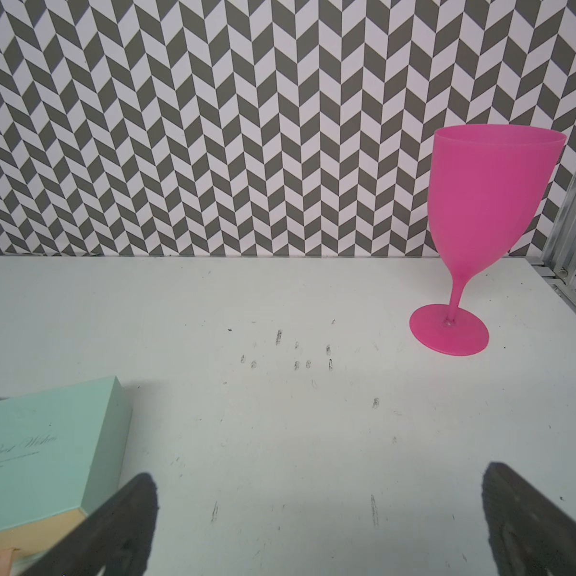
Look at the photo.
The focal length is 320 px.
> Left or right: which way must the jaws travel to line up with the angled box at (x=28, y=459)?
left
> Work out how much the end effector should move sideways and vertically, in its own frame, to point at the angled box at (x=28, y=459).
17.9 cm to the left; 10.0 cm down
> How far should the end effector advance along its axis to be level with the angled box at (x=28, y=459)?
8.5 cm
